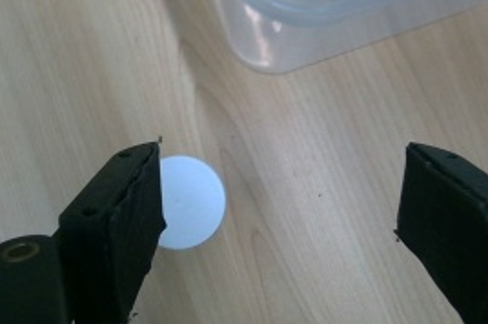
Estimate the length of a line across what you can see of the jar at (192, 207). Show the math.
Real span ≈ 3.8 cm
Endpoints: (192, 246), (194, 157)
Span in pixels = √((194 − 192)² + (246 − 157)²) = 89 px
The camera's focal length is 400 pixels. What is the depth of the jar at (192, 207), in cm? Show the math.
Depth = focal length × real span / span in pixels = 400 × 3.8 / 89 = 17.1 cm
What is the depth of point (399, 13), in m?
0.24
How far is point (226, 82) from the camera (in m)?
0.23
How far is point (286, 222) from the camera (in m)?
0.23
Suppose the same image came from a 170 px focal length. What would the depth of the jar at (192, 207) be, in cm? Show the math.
Depth = focal length × real span / span in pixels = 170 × 3.8 / 89 = 7.3 cm
